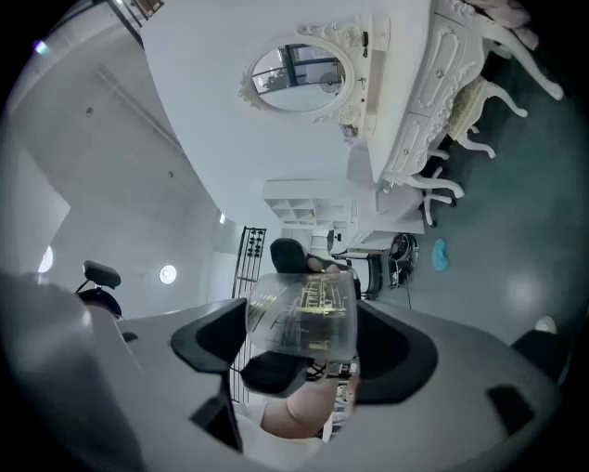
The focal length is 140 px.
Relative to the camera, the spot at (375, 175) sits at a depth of 30 inches.
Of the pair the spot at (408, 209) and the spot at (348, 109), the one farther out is the spot at (408, 209).
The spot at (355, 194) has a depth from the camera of 54 inches.
